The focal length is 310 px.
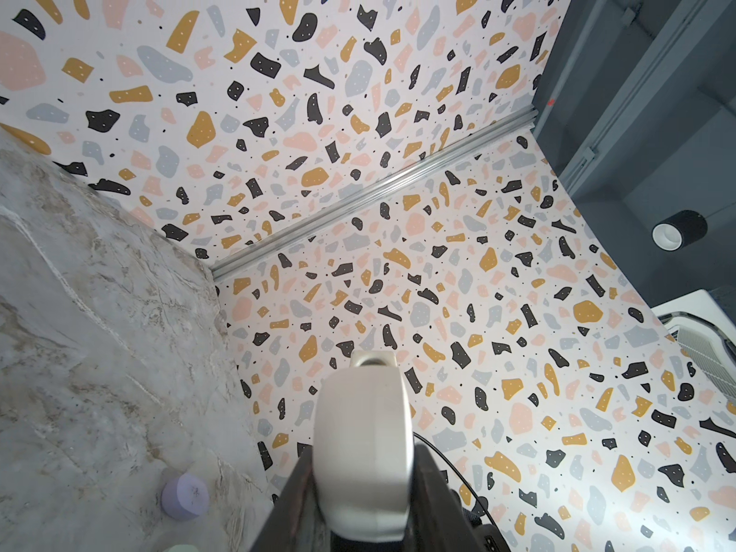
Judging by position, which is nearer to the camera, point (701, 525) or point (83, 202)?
point (83, 202)

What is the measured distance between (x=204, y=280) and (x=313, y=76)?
0.463m

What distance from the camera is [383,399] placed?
0.270 feet

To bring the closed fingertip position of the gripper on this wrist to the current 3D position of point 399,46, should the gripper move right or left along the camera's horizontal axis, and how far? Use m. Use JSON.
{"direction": "right", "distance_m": 0.057}

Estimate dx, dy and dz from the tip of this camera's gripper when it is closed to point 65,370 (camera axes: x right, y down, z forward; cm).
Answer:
(-31.5, 3.7, 22.2)

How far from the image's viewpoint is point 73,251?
1.288 ft

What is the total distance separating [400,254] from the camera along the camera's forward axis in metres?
0.809

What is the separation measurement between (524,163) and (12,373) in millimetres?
1022

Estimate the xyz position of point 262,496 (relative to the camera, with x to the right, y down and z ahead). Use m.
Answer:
(-0.197, 0.384, 0.554)

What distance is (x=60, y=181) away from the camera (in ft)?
1.389

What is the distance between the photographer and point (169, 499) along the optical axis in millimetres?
348

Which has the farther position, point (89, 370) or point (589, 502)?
point (589, 502)

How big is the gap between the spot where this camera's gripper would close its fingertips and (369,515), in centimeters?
1.6

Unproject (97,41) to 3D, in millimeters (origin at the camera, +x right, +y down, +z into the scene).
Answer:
(-324, -261, 378)

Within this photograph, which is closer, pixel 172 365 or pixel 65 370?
pixel 65 370

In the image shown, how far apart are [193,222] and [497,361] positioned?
2.424ft

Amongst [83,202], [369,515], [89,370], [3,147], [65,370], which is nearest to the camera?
[369,515]

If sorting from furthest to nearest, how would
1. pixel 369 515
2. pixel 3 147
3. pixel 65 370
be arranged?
pixel 3 147 > pixel 65 370 > pixel 369 515

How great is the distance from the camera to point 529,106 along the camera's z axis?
87.2 cm

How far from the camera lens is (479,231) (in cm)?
81.7

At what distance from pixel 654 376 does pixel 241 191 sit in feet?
3.246

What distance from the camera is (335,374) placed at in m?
0.090

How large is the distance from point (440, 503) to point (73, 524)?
14.69 inches

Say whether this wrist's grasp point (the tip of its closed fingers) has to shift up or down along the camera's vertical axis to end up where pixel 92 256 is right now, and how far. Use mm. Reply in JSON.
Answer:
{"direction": "up", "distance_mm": 79}

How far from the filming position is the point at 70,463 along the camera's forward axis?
27.9 cm

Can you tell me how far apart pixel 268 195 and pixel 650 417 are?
3.136 ft

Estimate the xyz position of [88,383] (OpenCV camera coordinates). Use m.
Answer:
(-0.310, 0.111, 0.331)
